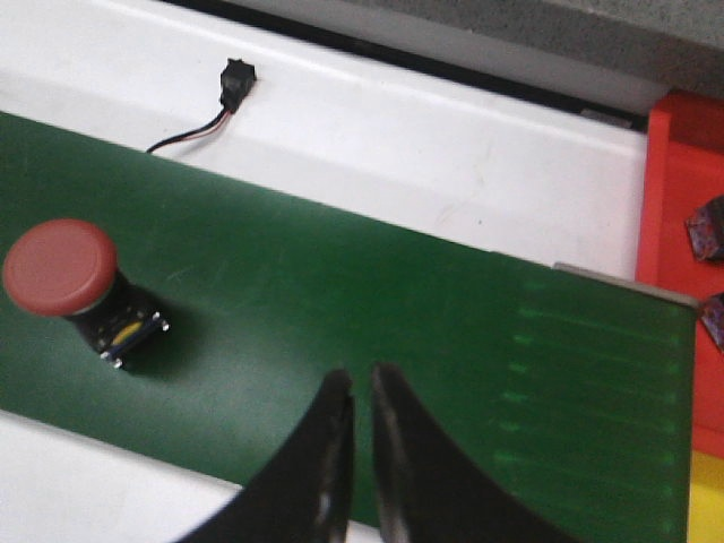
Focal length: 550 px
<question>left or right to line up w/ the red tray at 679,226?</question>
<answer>Right.</answer>
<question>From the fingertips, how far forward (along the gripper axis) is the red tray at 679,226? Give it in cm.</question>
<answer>26.3 centimeters.</answer>
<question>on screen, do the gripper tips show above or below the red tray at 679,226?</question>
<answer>Below.</answer>
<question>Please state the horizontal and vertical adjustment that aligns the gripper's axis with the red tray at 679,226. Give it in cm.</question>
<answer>Right: 21.7 centimeters / down: 4.2 centimeters.</answer>
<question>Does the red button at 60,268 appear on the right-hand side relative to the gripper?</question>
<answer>Nope.</answer>
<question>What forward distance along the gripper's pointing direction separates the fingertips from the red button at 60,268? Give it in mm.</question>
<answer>96 millimeters.</answer>
